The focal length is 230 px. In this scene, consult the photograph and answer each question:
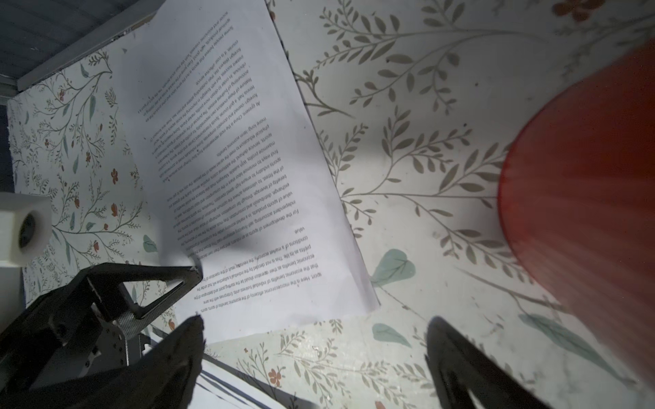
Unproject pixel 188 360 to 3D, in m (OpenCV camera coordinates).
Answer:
(-0.048, 0.056, 0.086)

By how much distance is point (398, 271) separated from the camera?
0.14 metres

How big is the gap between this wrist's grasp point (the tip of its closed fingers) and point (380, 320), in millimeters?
69

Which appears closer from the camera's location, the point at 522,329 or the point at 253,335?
the point at 522,329

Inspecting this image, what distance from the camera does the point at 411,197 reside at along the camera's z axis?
0.434 feet

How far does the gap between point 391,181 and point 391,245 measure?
36 millimetres

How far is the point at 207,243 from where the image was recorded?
0.21m

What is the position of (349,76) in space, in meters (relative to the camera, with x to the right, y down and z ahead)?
(0.021, -0.072, 0.144)

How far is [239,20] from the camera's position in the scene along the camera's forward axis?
0.585 feet

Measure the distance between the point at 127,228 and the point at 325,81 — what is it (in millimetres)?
284

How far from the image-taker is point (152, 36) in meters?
0.23

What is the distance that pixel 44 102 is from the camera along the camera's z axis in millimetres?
362

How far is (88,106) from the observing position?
0.980ft

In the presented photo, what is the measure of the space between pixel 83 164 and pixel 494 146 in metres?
0.46

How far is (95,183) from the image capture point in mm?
303

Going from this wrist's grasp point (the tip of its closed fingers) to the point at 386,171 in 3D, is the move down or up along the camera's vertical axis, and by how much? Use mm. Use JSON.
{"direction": "up", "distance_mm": 66}

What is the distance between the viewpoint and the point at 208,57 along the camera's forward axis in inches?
7.68

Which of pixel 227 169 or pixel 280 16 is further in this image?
pixel 227 169

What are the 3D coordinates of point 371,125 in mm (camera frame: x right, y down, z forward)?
(34, -43, 140)

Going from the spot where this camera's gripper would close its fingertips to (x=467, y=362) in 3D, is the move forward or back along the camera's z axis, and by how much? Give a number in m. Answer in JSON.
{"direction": "back", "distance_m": 0.024}

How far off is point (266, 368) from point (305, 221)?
12.4 centimetres

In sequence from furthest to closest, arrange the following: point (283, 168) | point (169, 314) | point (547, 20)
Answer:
point (169, 314)
point (283, 168)
point (547, 20)

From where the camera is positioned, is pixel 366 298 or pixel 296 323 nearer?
pixel 366 298

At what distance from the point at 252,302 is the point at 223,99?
0.16m

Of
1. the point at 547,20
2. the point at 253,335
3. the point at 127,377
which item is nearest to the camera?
the point at 127,377

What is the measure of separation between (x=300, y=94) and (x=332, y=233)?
0.302 feet

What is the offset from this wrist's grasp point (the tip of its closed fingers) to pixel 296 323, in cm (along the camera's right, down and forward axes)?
(-1.4, 3.7, 7.9)
